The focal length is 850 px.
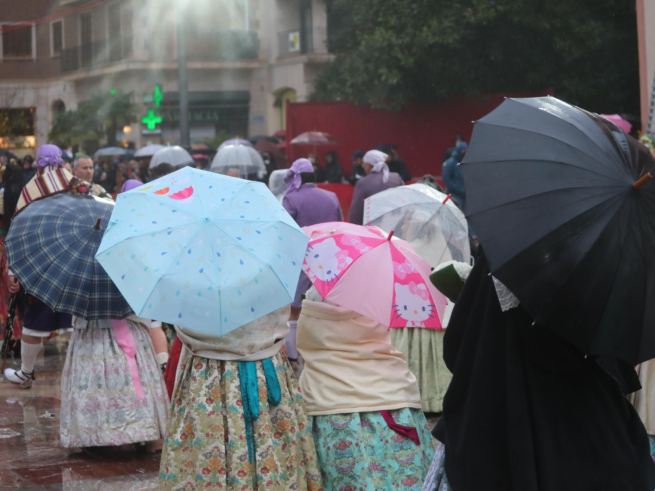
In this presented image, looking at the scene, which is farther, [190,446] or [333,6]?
[333,6]

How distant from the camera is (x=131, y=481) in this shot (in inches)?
190

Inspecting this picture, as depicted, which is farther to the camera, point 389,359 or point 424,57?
point 424,57

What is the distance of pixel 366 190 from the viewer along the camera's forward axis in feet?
31.6

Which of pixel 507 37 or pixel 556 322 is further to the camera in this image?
pixel 507 37

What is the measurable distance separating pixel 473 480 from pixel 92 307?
109 inches

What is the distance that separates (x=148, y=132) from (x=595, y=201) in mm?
29696

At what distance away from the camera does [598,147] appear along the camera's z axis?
2.64 metres

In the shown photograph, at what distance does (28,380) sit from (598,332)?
5.55 m

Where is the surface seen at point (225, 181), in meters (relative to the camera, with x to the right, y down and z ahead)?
(-0.44, -0.28, 3.69)

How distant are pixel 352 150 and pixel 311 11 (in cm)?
822

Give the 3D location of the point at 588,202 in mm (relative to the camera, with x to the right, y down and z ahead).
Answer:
(776, -128, 2526)

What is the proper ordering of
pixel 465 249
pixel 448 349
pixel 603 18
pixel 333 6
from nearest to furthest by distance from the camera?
pixel 448 349, pixel 465 249, pixel 603 18, pixel 333 6

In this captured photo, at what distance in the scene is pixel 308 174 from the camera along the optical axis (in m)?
8.24

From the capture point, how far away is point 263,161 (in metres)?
18.4

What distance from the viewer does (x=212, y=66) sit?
31.5m

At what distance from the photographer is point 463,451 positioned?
9.14ft

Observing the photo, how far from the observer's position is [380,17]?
2106 centimetres

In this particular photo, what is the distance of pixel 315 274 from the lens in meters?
3.77

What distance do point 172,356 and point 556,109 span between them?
3195mm

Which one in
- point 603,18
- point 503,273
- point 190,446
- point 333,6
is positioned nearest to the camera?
point 503,273

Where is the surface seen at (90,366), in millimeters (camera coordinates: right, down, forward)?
(-1429, 730, 5143)

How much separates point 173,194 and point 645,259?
1.95 m
